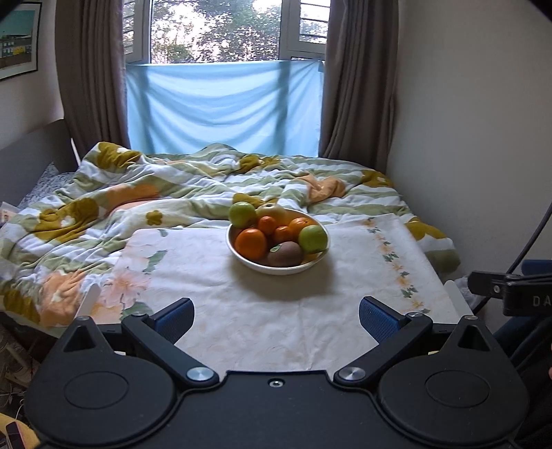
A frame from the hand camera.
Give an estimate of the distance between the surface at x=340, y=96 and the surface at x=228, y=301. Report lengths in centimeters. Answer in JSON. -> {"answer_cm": 139.1}
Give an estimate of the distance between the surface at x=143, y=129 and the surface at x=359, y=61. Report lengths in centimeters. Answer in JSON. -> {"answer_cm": 142.0}
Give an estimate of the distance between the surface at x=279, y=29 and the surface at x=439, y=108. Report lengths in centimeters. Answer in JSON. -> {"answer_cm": 106.0}
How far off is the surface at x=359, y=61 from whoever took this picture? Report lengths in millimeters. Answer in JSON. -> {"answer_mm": 1144}
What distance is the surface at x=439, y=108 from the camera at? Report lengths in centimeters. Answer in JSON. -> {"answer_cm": 88.9}
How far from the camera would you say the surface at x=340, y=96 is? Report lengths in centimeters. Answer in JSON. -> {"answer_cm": 131.0}
